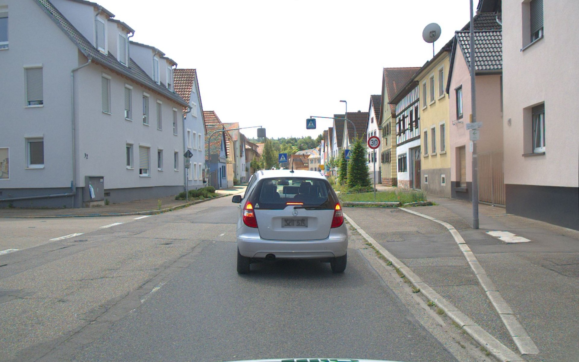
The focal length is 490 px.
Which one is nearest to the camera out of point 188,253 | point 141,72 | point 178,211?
point 188,253

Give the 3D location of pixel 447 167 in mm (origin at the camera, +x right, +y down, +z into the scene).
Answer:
(8036, -512, 25606)

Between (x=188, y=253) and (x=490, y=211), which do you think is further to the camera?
(x=490, y=211)

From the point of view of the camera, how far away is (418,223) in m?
14.1

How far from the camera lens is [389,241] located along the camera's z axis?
36.4ft

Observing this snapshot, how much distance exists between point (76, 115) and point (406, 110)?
2372 cm

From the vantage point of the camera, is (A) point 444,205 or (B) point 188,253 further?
(A) point 444,205

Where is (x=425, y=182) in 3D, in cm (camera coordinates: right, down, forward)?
(832, 24, 3091)

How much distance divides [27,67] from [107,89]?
372 cm

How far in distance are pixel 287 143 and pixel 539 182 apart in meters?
29.5

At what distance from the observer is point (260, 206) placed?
7313 mm

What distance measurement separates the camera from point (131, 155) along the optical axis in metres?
27.4

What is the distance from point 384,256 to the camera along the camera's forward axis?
30.6 feet

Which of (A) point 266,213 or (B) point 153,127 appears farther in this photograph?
(B) point 153,127

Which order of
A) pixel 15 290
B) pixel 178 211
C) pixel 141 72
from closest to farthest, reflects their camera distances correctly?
pixel 15 290 → pixel 178 211 → pixel 141 72

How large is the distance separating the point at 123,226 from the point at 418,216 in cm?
957

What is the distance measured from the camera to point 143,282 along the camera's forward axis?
692 centimetres

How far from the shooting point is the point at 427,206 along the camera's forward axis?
754 inches

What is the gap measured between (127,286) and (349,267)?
3297mm

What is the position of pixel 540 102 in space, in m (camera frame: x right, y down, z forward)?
(6.36, -1.87, 12.58)

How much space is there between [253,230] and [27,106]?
63.0 feet

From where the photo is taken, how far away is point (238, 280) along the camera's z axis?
281 inches

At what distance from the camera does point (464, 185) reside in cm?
2235
